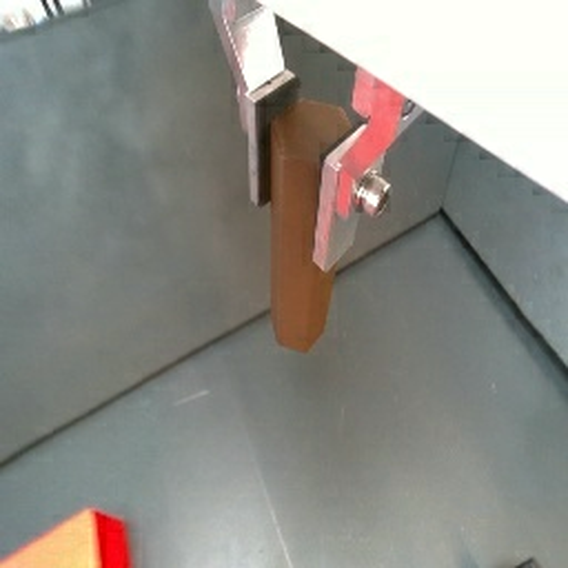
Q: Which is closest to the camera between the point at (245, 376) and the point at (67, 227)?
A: point at (67, 227)
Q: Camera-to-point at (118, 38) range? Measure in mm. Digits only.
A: 247
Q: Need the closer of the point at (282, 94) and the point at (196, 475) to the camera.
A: point at (282, 94)
